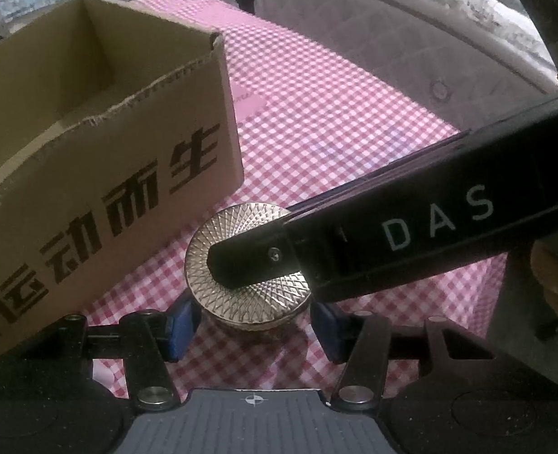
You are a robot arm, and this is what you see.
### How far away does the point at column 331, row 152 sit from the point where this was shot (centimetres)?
24.8 centimetres from the camera.

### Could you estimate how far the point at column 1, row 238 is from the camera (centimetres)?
It's about 10.8 centimetres away.

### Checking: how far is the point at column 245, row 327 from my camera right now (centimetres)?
It's 13.0 centimetres away.

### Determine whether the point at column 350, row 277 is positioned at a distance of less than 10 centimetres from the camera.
Yep

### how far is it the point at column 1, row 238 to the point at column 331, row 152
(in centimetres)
They're about 21.8 centimetres apart.

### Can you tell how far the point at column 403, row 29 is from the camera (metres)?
It's 0.473 metres away.

